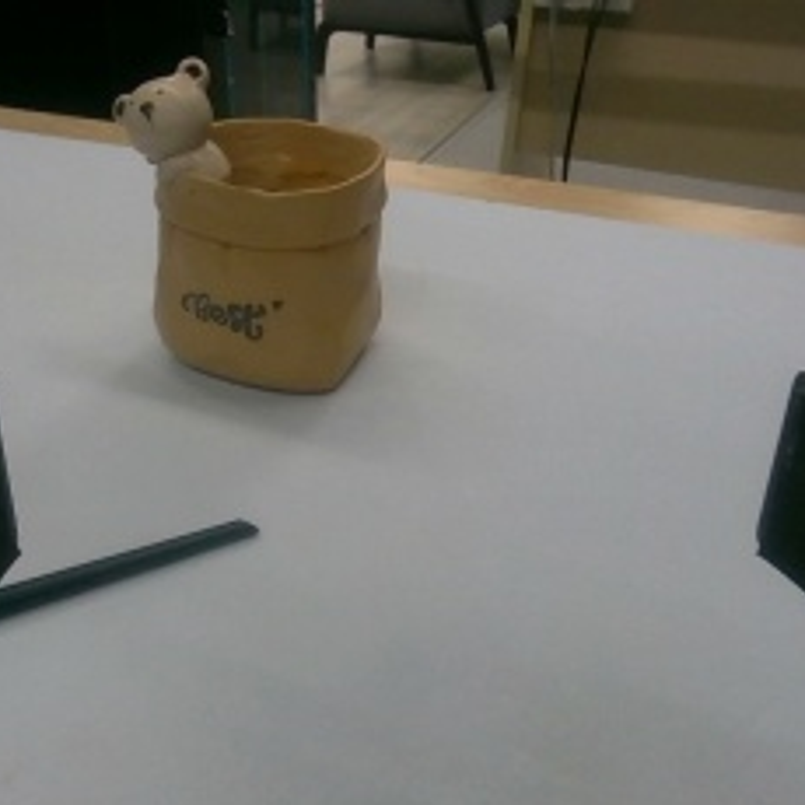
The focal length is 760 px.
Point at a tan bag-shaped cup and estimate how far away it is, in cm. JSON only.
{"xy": [271, 257], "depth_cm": 24.3}
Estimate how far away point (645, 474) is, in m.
0.238
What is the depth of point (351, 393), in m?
0.277
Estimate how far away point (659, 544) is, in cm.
21.4
